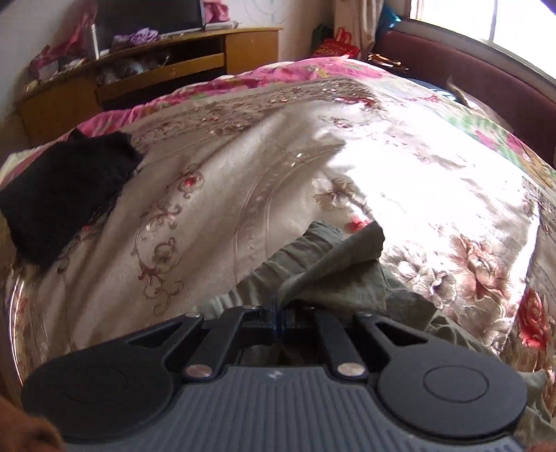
So which is further, the wooden cabinet at (146,66) or the floral bedspread at (243,167)? the wooden cabinet
What's the camera depth reading for the surface at (148,199)? roughly 0.304 m
Depth to the surface at (309,156), please. roughly 0.352 m
Give an estimate of the distance between the surface at (433,115) and the surface at (137,200). roughly 0.771 m
How much distance separates the camera from the surface at (433,115)? roughly 0.598 m
How far away does the surface at (356,369) sit from the point where this was shot? roughly 0.055 m
